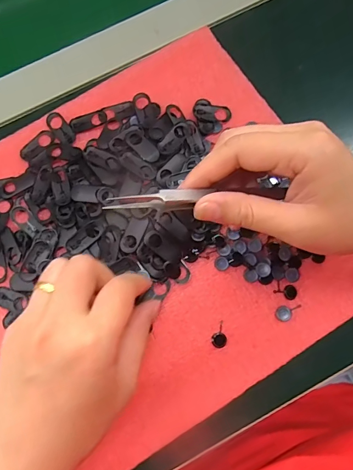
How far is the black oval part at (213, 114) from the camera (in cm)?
31.0
